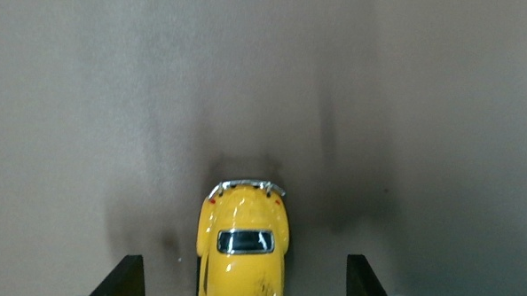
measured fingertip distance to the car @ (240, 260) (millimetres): 19
